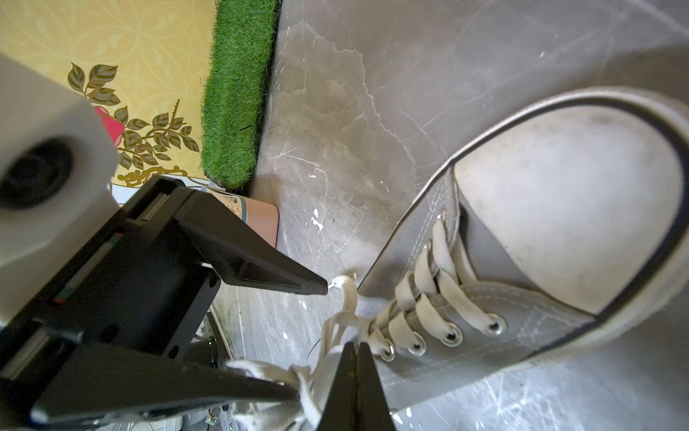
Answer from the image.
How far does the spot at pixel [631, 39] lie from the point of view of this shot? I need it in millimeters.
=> 99 mm
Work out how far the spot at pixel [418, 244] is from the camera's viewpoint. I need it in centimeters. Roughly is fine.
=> 13 cm
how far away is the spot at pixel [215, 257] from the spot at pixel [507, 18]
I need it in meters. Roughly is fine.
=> 0.21 m
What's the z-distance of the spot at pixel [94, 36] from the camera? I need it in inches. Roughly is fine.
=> 19 in
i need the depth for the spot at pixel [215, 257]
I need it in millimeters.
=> 140 mm
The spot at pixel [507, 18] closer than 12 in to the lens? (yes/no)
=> yes
